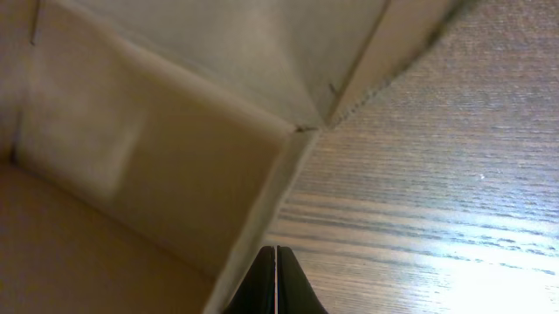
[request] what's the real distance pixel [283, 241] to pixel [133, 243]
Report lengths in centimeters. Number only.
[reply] 10.5
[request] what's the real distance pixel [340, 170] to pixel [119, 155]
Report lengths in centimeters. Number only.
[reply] 14.3
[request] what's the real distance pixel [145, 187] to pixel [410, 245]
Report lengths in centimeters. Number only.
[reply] 16.7
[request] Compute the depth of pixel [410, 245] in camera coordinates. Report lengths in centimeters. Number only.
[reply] 15.5
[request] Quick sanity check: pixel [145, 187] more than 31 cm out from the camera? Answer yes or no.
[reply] no
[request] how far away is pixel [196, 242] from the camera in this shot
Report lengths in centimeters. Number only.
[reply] 18.8
